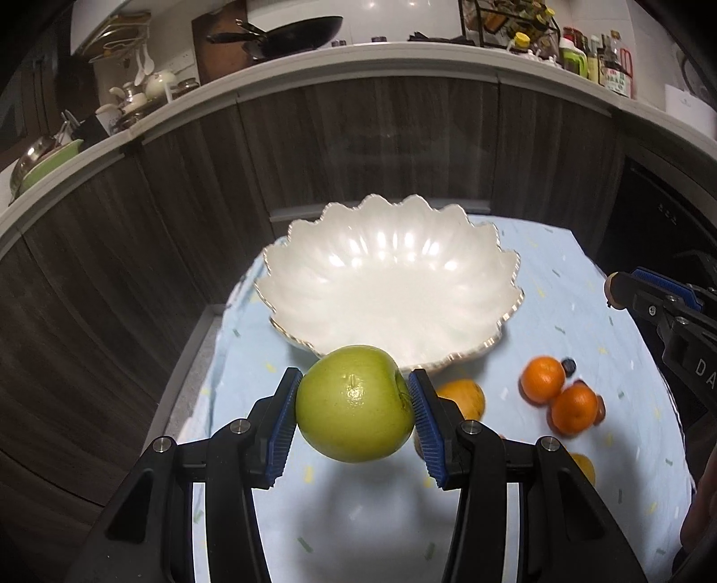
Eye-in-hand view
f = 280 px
What's the depth of the spot at (507, 451) in this frame?
A) 5.0 in B) 1.3 in C) 2.6 in D) 0.7 in
C) 2.6 in
I'd like the distance from the camera to the spot at (503, 385).
A) 5.2 in B) 9.2 in C) 3.0 in D) 16.0 in
B) 9.2 in
distance from the spot at (169, 354) to the spot at (562, 409)?
A) 104.1 in B) 38.9 in C) 63.7 in D) 170.3 in
B) 38.9 in
Tell me the distance from the camera to the spot at (443, 268).
A) 13.8 in B) 8.1 in
A) 13.8 in
